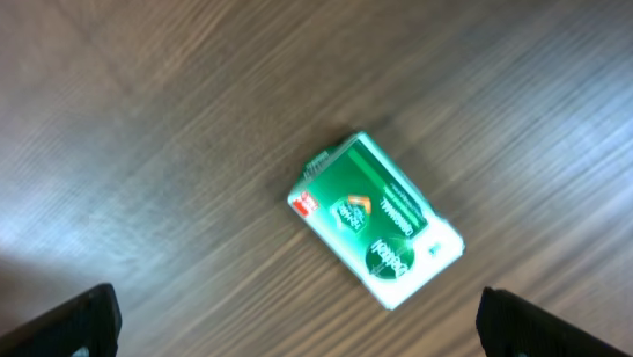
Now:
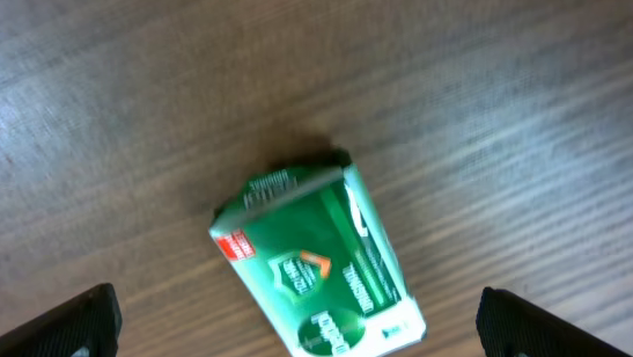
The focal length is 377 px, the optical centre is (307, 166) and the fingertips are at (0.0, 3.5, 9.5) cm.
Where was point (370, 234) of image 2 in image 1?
[390, 174]
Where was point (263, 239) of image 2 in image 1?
[321, 193]
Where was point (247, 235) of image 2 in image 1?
[310, 193]
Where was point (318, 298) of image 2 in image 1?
[370, 230]
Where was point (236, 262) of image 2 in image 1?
[308, 216]
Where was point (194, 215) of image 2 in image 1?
[278, 202]
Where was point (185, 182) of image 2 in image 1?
[267, 181]
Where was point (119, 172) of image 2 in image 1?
[228, 184]
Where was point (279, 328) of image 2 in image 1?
[351, 262]
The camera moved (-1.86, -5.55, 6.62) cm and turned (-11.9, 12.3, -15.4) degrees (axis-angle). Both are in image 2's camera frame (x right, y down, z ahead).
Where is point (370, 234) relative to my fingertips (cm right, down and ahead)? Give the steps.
In image 1: (390, 174)
Lens distortion: small
Corrected for the turn = (390, 174) rotated by (11.9, -12.3, 15.4) degrees = (314, 107)
Parallax in y = 107 − 234 = -127 px
Pixels from centre = 107 − 166 = -59 px
Depth = (focal length × move down − pixels from centre × move ahead) / parallax = (377 × (-5.55) − (-59) × 6.62) / (-127) = (-2092.35 − (-390.58)) / (-127) = -1701.77 / (-127) = 13.4 cm
Right of the camera = (x − centre x) × depth / focal length = (370 − 307) × 13.4 / 377 = 2.2 cm
Down from the camera = (y − centre y) × depth / focal length = (234 − 166) × 13.4 / 377 = 2.4 cm
From the fingertips = (right, down, depth) − fingertips = (2.2, 2.4, 13.4) − (0.0, 3.5, 9.5) = (2.2, -1.1, 3.9) cm
Between the fingers? no
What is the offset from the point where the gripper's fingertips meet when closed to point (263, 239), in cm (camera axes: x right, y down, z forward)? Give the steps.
In image 1: (321, 193)
Lens distortion: small
Corrected for the turn = (321, 193) rotated by (11.9, -12.3, 15.4) degrees = (243, 107)
Parallax in y = 107 − 239 = -132 px
Pixels from centre = 107 − 166 = -59 px
Depth = (focal length × move down − pixels from centre × move ahead) / parallax = (377 × (-5.55) − (-59) × 6.62) / (-132) = (-2092.35 − (-390.58)) / (-132) = -1701.77 / (-132) = 12.9 cm
Right of the camera = (x − centre x) × depth / focal length = (263 − 307) × 12.9 / 377 = -1.5 cm
Down from the camera = (y − centre y) × depth / focal length = (239 − 166) × 12.9 / 377 = 2.5 cm
From the fingertips = (right, down, depth) − fingertips = (-1.5, 2.5, 12.9) − (0.0, 3.5, 9.5) = (-1.5, -1.0, 3.4) cm
Between the fingers? no
